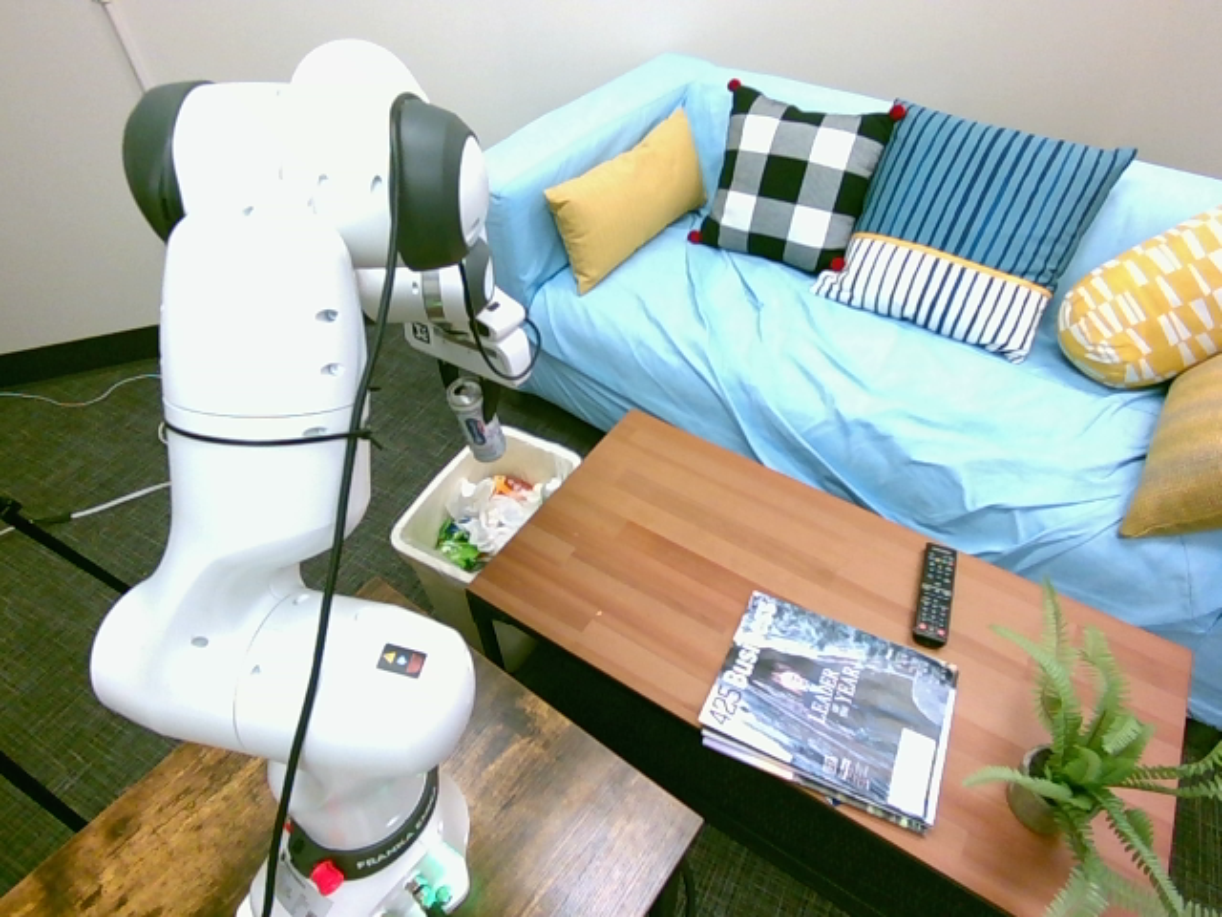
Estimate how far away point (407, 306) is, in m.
0.85
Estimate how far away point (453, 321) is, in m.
0.96
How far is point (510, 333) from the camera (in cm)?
97.8
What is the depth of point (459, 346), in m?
1.02
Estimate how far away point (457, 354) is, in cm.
103.6
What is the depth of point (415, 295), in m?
0.84
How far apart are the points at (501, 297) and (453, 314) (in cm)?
13.0
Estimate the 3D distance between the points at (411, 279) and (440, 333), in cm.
20.1
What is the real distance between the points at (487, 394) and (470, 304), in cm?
23.3
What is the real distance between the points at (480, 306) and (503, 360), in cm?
12.3
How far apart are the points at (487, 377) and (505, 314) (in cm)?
11.3
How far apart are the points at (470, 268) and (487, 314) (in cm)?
12.0
